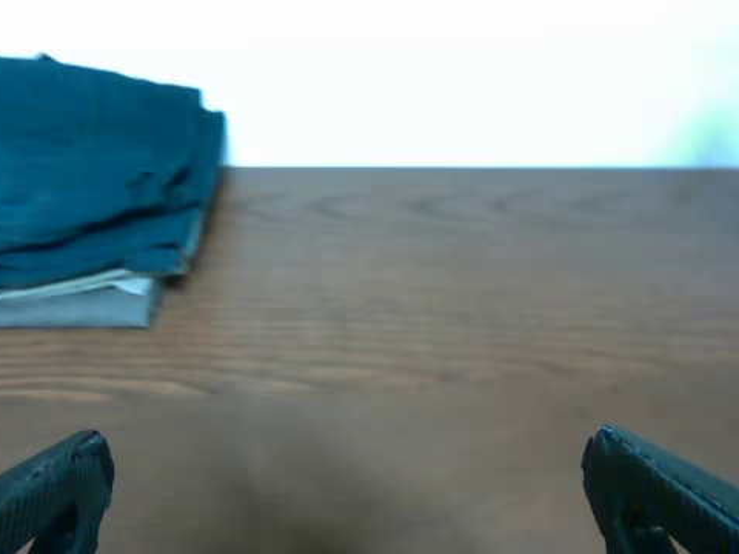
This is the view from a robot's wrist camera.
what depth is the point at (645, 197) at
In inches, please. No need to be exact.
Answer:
It's about 25 inches away.
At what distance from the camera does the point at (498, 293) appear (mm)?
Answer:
444 millimetres or so.
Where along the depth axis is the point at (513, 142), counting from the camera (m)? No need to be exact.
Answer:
Its depth is about 0.62 metres.
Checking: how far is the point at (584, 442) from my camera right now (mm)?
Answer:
Its depth is about 327 millimetres.
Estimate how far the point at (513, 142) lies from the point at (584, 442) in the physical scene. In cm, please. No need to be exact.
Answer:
It comes to 40 centimetres.
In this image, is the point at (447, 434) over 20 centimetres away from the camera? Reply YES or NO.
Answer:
YES
